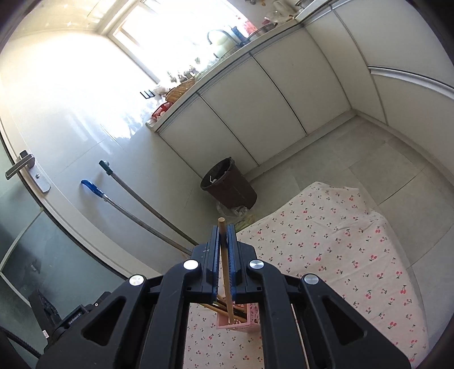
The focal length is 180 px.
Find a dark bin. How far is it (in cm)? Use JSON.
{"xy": [230, 188], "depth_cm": 99.7}
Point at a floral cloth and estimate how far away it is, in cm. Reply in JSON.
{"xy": [325, 233], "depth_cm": 35.1}
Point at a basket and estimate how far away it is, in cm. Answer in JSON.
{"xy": [177, 91], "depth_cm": 103.5}
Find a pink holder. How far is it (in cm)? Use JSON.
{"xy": [252, 324], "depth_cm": 24.1}
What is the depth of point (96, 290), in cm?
33.0
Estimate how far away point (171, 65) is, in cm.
135.7
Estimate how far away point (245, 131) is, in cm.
106.7
